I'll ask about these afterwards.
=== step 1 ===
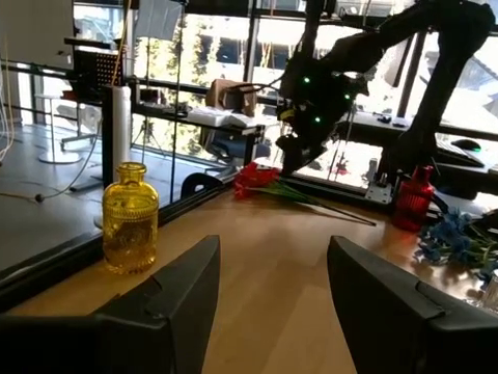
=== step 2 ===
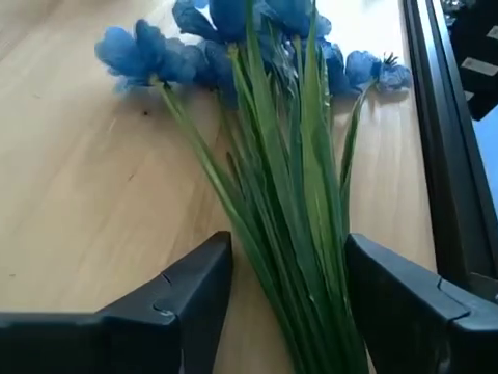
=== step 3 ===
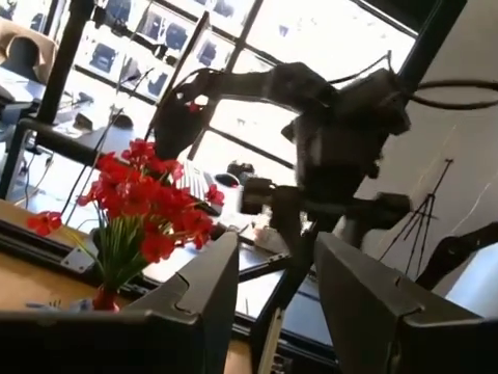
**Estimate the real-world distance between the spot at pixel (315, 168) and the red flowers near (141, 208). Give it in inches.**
8.5 inches

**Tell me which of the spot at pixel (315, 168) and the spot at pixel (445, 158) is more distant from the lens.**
The spot at pixel (445, 158)

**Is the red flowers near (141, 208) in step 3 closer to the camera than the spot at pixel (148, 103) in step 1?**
Yes

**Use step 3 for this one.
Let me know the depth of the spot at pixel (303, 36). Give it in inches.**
130.1 inches

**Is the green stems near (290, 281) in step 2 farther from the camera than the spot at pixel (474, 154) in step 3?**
No

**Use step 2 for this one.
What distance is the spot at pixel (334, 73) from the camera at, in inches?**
5.7 inches

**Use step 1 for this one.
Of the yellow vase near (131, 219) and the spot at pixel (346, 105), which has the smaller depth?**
The yellow vase near (131, 219)

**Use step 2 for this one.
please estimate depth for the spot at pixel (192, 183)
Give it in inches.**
4.4 inches

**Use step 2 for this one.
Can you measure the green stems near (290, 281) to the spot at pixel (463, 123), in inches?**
4.6 inches

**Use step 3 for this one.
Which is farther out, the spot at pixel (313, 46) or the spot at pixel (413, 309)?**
The spot at pixel (313, 46)

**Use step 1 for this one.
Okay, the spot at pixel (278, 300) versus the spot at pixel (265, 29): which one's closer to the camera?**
The spot at pixel (278, 300)

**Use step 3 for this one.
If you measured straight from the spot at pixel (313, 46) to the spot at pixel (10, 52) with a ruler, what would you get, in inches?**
103.8 inches

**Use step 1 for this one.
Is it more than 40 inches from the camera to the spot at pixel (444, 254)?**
No

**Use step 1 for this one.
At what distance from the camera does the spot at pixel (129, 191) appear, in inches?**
14.6 inches

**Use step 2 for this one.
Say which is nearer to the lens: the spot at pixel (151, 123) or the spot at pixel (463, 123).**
The spot at pixel (151, 123)

